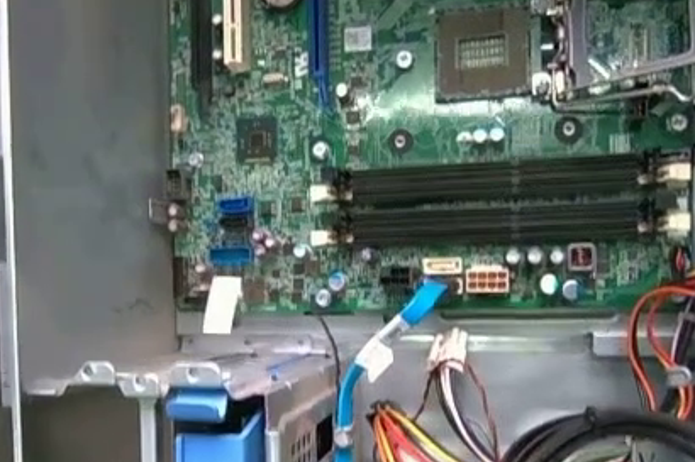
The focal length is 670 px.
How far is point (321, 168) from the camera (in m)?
0.332
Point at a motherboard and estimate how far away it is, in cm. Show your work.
Position in the image: (387, 127)
Edges: (172, 107), (692, 107)
Size in pixels = 692 - 172 = 520 px
Actual size ≈ 24.4 cm
Depth = focal length × actual size / size in pixels = 670 × 24.4 / 520 = 31.4 cm
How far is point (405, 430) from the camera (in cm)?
27.6
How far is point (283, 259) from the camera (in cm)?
33.9
